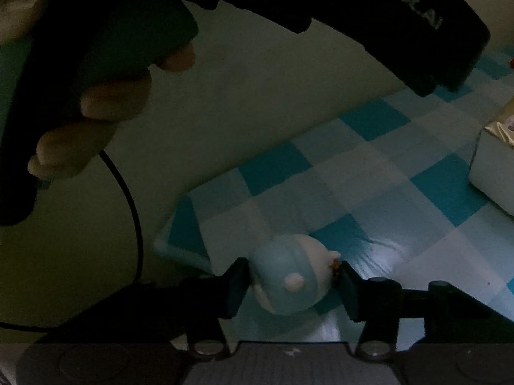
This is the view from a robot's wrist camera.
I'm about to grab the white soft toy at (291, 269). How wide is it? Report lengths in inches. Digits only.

1.6

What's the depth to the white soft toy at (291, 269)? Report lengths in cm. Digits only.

13.0

